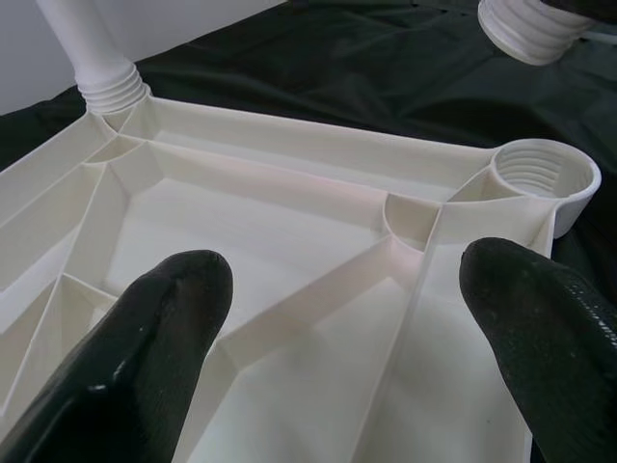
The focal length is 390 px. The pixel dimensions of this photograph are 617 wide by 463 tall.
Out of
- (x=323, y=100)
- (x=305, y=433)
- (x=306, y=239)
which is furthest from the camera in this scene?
(x=323, y=100)

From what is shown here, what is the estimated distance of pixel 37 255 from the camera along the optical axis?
25.1 centimetres

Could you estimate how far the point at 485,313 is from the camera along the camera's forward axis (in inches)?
3.65

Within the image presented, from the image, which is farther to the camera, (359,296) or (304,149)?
(304,149)

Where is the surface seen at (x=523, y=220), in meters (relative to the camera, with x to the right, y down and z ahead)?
(0.100, -0.005, 0.184)

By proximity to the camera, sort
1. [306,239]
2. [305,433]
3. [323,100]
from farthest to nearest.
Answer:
[323,100] → [306,239] → [305,433]

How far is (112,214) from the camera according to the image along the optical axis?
0.835ft

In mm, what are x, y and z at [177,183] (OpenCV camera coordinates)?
(-99, -34, 288)

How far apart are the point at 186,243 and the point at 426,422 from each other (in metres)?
0.16

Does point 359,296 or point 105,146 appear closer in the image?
point 359,296

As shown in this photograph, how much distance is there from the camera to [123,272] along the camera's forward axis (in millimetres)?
231

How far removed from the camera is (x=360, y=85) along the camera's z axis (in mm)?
405

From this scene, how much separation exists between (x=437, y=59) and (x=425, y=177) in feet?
0.83

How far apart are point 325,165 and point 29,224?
0.19 meters

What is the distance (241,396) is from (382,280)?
0.280 ft

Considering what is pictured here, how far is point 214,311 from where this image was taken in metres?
0.10

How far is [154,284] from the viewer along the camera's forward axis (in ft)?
0.24

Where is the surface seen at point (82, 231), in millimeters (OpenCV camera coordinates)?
(-130, 1, 221)

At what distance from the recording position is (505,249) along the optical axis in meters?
0.09

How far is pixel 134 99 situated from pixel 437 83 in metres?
0.28

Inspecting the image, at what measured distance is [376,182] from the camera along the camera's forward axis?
0.24m

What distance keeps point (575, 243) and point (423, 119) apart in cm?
17.5

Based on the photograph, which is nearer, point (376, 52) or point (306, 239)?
point (306, 239)
